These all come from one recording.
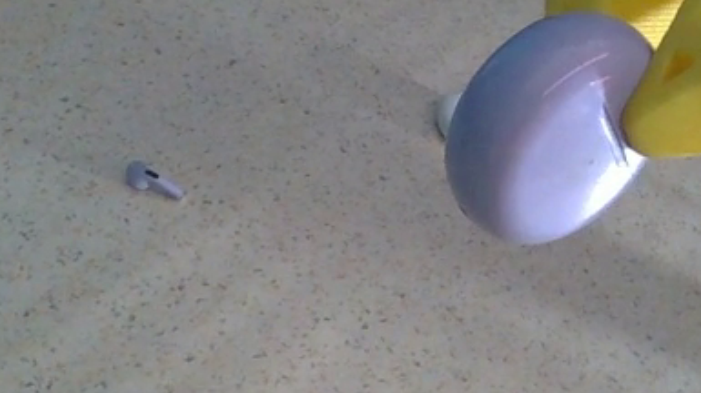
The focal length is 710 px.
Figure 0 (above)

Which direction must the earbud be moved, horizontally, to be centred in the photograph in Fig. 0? right
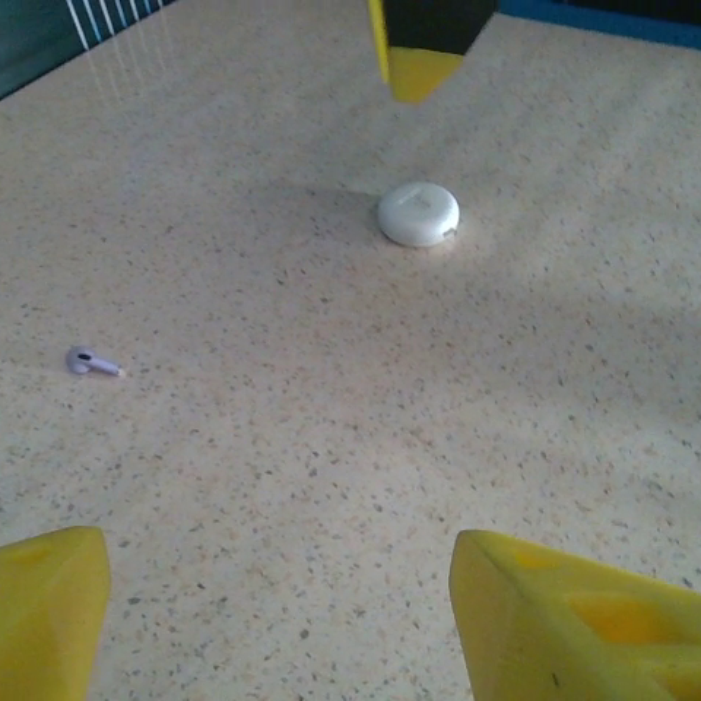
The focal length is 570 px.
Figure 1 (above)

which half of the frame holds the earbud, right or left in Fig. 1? left
